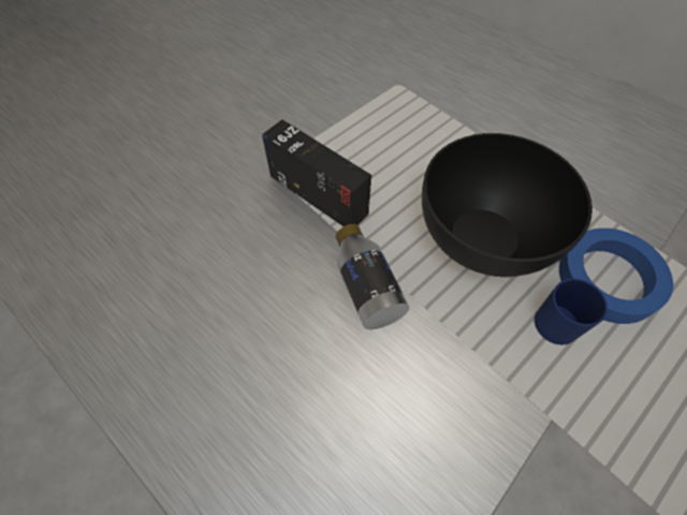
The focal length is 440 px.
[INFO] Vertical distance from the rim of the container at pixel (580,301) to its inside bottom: 5.4cm
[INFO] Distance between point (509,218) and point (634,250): 13.9cm
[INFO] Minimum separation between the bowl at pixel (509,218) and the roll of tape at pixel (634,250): 1.8cm
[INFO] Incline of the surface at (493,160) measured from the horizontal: 71 deg
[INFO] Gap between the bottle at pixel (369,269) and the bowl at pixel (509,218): 5.5cm
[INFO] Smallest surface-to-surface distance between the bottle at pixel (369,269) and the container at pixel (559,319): 13.7cm
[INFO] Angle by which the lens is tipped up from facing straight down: 32 deg
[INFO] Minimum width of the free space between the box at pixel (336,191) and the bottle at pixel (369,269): 1.5cm
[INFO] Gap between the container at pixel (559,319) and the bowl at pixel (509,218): 1.8cm
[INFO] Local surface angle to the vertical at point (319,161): 90 deg
